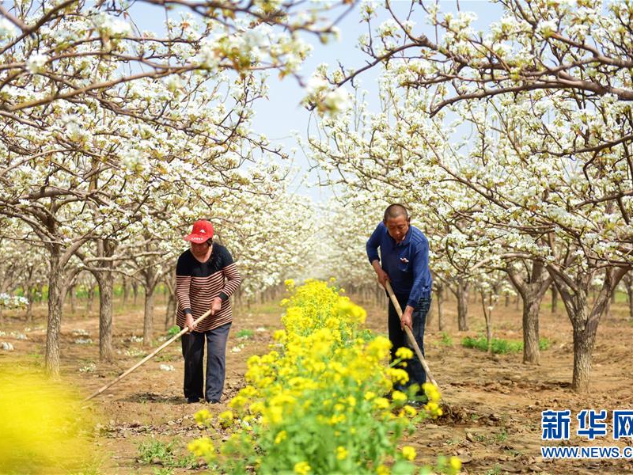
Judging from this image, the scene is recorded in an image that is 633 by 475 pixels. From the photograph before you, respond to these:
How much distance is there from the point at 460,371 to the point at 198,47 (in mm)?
9236

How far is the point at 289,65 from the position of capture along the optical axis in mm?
3352

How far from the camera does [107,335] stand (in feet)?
47.5

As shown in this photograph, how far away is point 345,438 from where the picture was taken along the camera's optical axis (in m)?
2.97

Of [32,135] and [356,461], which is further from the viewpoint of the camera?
[32,135]

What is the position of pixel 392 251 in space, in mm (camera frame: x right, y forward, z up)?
(906, 7710, -166)

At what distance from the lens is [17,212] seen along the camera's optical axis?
7.50 metres

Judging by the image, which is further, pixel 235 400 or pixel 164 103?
pixel 164 103

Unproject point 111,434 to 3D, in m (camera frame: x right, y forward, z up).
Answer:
(-2.18, 6.78, -2.09)

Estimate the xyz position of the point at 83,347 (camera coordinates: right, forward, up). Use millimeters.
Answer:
(-6714, 18410, -3180)

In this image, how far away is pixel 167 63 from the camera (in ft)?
16.9

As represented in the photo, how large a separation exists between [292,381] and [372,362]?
425 millimetres

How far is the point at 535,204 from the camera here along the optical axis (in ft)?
20.4

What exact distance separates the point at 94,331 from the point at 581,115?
955 inches

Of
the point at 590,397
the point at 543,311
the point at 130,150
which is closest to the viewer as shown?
the point at 130,150

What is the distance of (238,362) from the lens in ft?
48.5

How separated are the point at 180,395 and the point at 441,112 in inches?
245

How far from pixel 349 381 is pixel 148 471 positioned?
2.96m

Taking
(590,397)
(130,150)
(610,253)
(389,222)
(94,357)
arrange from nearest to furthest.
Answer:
(130,150)
(610,253)
(389,222)
(590,397)
(94,357)

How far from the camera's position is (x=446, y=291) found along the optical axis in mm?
53217

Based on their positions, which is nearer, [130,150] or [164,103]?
[130,150]

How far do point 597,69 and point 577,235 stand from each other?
1.69 meters

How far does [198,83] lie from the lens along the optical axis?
8.88 metres
